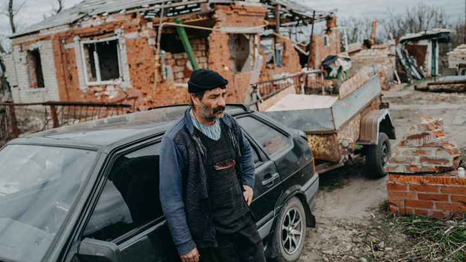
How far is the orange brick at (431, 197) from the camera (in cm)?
351.4
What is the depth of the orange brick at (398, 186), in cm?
370.9
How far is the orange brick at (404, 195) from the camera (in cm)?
370.2
